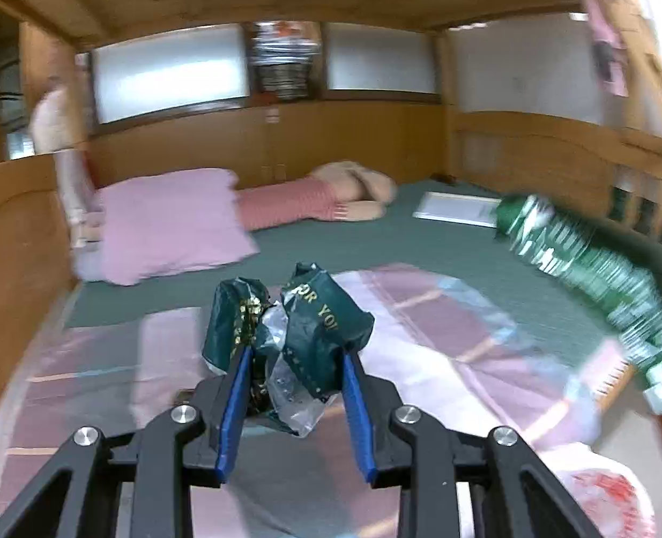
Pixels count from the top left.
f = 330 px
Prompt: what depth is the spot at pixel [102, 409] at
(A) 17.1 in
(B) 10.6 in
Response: A

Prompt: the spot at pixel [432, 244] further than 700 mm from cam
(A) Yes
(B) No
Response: A

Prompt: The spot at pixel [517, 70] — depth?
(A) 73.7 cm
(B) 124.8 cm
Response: B

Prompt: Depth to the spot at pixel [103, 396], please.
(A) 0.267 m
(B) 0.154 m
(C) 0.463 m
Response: C

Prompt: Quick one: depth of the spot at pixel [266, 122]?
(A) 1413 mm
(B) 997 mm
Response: A

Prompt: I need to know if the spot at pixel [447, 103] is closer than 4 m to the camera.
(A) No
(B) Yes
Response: B

